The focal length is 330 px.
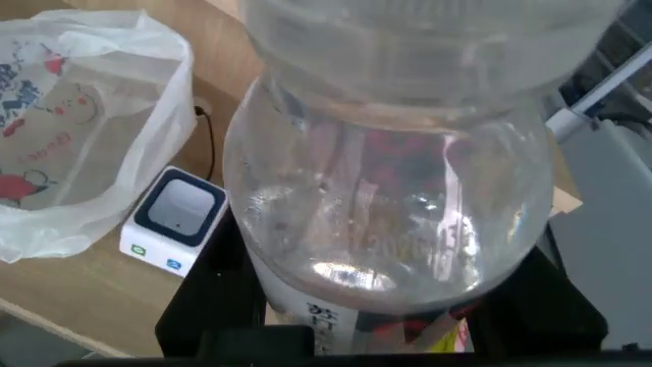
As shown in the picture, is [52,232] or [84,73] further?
[84,73]

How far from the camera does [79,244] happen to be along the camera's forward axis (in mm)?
351

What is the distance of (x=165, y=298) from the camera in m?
0.406

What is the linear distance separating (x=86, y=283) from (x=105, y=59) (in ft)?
0.953

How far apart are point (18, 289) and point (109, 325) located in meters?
0.100

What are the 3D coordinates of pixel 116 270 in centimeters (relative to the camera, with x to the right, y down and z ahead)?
(-25.4, 11.2, 40.0)

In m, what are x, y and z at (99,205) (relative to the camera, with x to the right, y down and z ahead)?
(-0.252, 0.029, 0.367)

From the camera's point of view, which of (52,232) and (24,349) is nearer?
(52,232)

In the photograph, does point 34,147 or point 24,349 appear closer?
point 34,147

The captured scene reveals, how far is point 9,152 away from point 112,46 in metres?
0.183

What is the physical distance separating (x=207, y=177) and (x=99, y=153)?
0.152 metres

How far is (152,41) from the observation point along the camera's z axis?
439mm

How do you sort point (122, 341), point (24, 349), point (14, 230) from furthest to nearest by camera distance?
point (24, 349) → point (122, 341) → point (14, 230)

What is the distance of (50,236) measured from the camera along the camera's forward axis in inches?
12.20

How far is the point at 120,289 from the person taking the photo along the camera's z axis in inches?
15.40

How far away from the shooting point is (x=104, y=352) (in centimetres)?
34.8

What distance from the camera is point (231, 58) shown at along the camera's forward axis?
24.38 inches

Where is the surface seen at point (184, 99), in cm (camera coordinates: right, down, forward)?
(-19.2, -11.1, 45.4)

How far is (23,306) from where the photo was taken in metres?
0.344

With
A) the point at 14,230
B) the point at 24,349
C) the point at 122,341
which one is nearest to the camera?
the point at 14,230

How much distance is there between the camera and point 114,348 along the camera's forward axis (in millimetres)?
356

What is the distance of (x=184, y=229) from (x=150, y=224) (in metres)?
0.040
